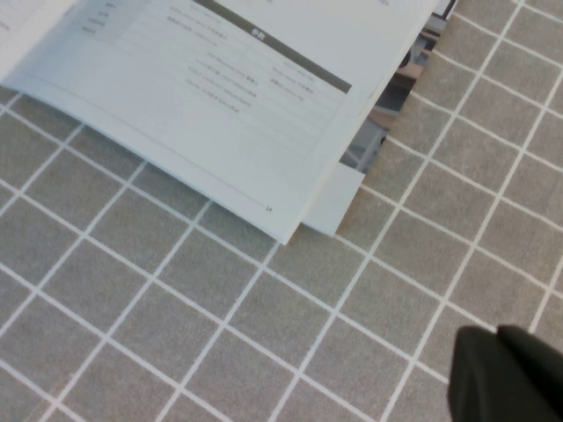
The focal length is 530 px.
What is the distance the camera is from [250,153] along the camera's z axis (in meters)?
0.317

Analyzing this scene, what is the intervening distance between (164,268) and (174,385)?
63mm

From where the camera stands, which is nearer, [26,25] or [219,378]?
[219,378]

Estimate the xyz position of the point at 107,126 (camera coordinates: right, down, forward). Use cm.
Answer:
(-10.1, -5.7, 31.5)

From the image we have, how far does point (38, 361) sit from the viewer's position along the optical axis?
27.8 centimetres

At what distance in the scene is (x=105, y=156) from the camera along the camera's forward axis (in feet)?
1.059

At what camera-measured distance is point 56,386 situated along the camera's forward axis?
0.899 ft

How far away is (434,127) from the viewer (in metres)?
0.346

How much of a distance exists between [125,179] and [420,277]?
18.2cm

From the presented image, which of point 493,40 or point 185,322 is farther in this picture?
point 493,40

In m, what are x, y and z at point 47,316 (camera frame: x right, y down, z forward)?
(-0.123, 0.050, 0.286)

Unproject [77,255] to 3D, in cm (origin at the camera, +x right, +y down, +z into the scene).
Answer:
(-11.2, 1.8, 29.9)

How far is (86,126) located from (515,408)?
0.992 ft

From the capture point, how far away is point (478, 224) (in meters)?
0.322

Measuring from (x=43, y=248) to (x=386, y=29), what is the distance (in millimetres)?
255

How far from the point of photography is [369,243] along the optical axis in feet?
1.026

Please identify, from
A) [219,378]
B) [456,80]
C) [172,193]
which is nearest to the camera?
[219,378]

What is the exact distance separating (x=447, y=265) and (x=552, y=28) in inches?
8.00

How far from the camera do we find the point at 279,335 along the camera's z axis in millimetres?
290

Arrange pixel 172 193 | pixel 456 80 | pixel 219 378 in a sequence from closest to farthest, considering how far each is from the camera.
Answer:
pixel 219 378 → pixel 172 193 → pixel 456 80

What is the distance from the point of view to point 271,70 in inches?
13.21

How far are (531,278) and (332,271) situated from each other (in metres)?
0.115

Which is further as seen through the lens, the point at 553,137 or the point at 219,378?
the point at 553,137
